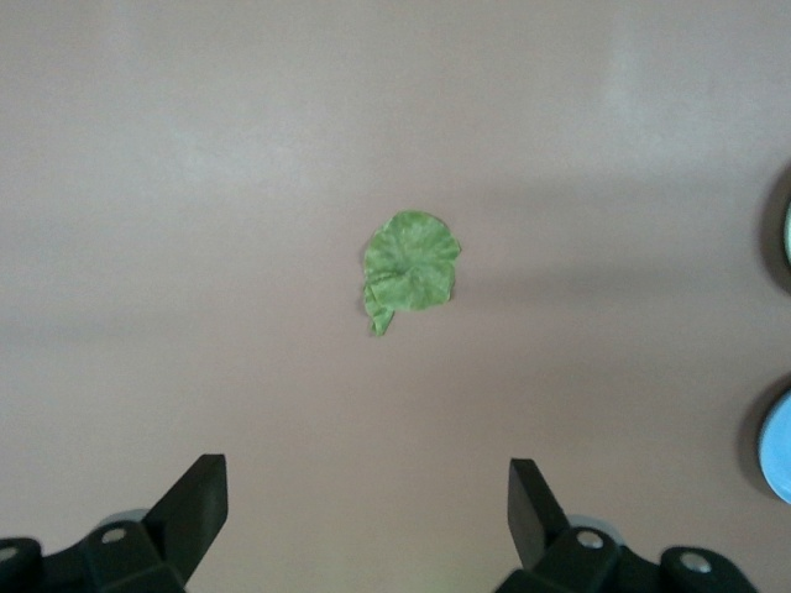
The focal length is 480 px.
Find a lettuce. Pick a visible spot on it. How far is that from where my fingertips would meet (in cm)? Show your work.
Where the fingertips would meet: pixel (369, 482), depth ≈ 16.4 cm
Lettuce: pixel (409, 269), depth ≈ 54.3 cm
Forward = object depth - fingertip depth = 54.3 - 16.4 = 37.9 cm
Right of the fingertips ≈ 2.2 cm
Down from the fingertips ≈ -9.8 cm
Distance = √(forward² + right² + down²) = √(37.9² + 2.2² + (-9.8)²) = 39.2 cm
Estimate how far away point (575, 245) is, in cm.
54.0
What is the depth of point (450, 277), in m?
0.546
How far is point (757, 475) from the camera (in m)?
0.613
